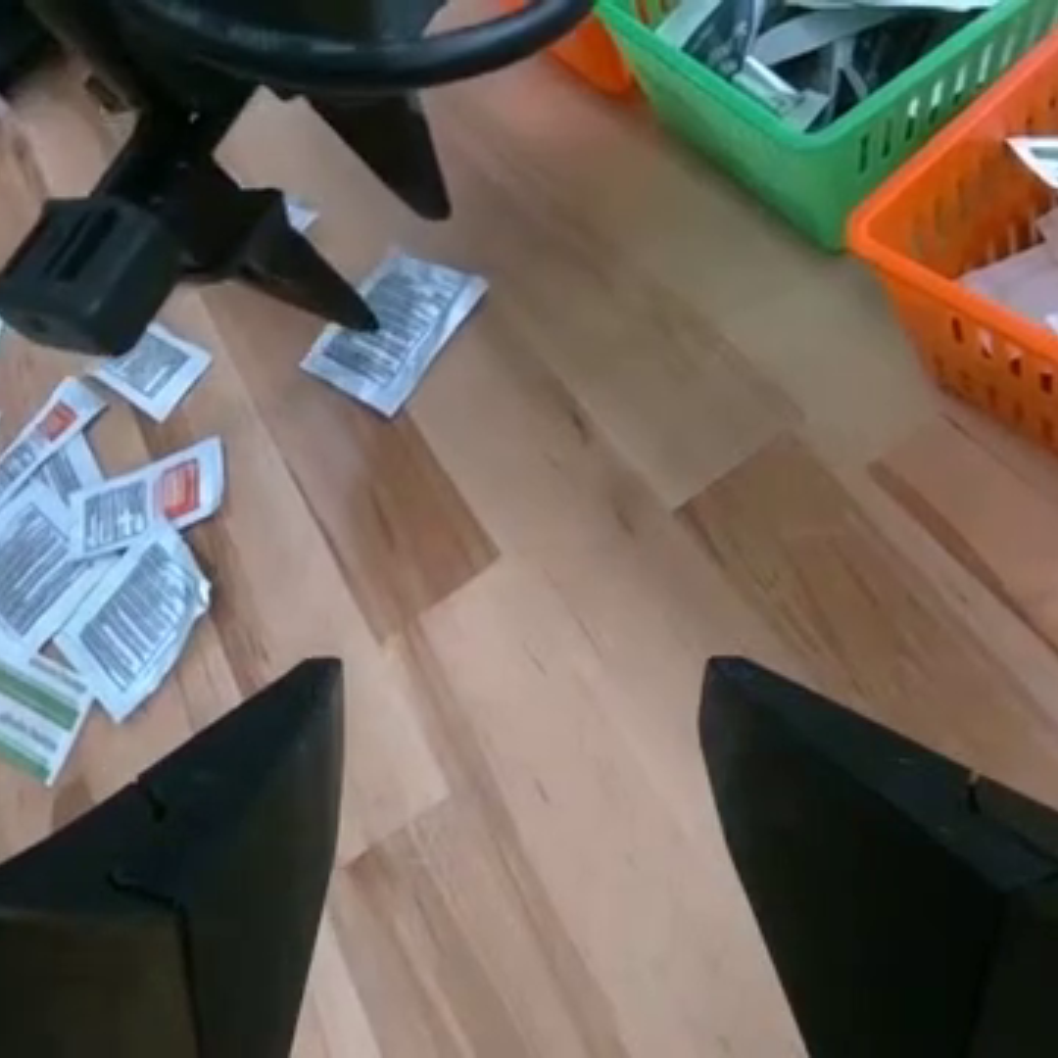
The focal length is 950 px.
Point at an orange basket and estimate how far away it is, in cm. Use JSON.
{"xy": [947, 218], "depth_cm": 21.6}
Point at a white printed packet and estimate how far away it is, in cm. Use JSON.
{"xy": [424, 295], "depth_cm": 32.5}
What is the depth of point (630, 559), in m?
0.253
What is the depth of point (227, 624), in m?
0.298
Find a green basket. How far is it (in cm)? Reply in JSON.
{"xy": [812, 171], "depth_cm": 22.8}
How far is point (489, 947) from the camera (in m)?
0.222
